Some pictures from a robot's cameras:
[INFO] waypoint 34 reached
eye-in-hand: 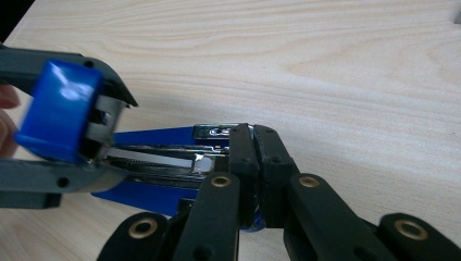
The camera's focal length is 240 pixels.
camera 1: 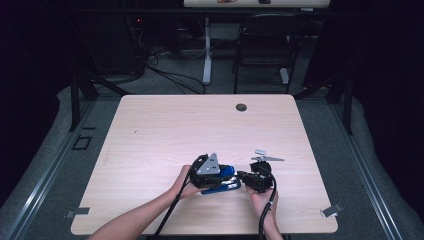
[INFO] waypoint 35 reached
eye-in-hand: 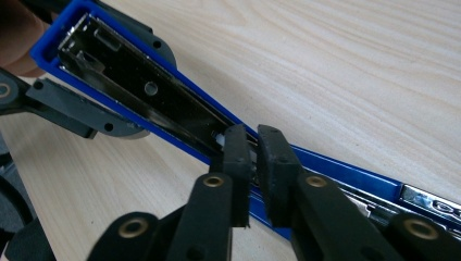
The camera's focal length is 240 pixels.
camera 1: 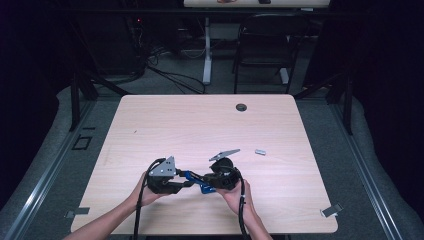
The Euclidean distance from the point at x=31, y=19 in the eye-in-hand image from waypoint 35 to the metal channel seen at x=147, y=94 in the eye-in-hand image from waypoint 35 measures 91 mm.
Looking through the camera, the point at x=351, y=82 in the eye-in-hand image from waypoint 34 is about 136 mm away.
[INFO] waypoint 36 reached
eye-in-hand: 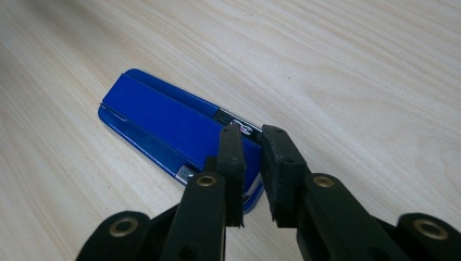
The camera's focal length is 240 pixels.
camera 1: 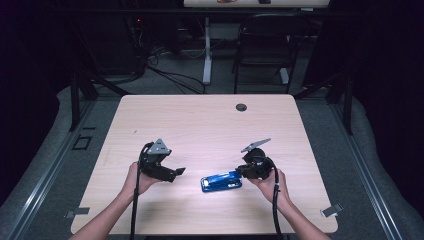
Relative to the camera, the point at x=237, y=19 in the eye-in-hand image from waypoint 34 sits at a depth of 195 mm.
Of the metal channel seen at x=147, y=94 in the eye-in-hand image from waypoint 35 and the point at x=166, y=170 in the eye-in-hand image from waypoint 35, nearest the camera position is the metal channel seen at x=147, y=94 in the eye-in-hand image from waypoint 35.
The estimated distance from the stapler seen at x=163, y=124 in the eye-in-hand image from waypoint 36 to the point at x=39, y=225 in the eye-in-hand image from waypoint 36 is 120 mm.
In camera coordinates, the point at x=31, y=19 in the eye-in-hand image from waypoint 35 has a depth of 124 mm.
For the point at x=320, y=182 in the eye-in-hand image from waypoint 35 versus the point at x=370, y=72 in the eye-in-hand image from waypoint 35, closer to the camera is the point at x=320, y=182 in the eye-in-hand image from waypoint 35.
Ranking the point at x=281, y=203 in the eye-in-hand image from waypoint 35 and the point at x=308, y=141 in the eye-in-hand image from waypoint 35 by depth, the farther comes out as the point at x=308, y=141 in the eye-in-hand image from waypoint 35.
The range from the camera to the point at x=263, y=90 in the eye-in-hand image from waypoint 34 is 157 mm.
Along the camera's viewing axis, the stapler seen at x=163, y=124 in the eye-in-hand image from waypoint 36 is 156 mm out.
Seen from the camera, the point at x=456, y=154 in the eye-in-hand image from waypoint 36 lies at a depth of 141 mm.
